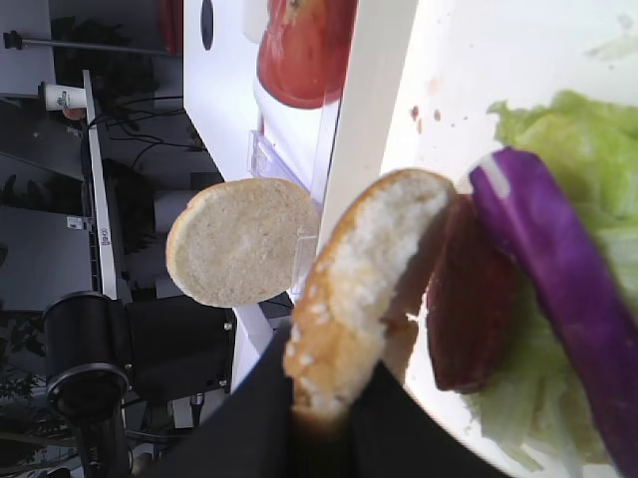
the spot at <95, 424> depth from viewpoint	42 centimeters
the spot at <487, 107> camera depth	17 centimeters
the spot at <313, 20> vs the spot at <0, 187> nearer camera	the spot at <313, 20>
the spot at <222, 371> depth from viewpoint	46 centimeters
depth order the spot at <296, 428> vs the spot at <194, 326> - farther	the spot at <194, 326>
